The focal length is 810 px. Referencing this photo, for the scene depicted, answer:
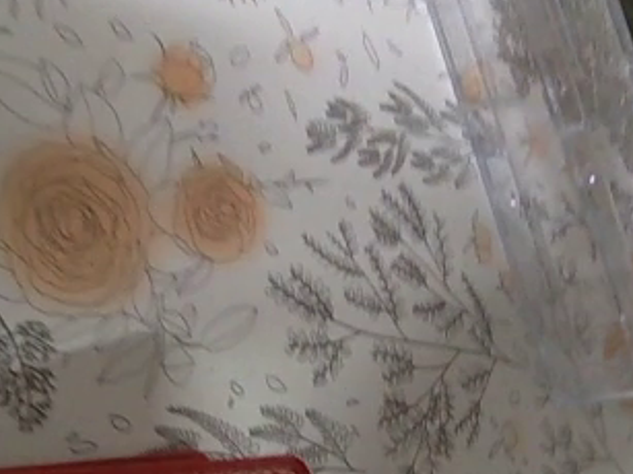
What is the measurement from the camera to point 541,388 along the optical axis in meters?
0.303

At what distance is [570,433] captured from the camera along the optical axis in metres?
0.312

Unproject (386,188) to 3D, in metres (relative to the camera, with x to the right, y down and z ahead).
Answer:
(0.023, -0.016, 0.267)

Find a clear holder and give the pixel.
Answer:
[549,151]

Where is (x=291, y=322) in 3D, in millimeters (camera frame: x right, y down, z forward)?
(-7, 24, 226)

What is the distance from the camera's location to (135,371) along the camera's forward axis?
18.9 centimetres

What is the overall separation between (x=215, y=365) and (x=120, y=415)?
0.097ft

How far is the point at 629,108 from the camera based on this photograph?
32.3cm

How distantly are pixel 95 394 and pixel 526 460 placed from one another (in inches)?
6.64

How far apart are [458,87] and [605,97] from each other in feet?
0.217

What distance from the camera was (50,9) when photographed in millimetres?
192

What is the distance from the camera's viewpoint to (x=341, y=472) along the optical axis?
0.748 feet

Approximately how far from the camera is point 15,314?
172 millimetres

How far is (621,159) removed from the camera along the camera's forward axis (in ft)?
1.112

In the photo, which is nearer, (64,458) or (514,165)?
(64,458)

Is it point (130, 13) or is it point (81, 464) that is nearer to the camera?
point (81, 464)
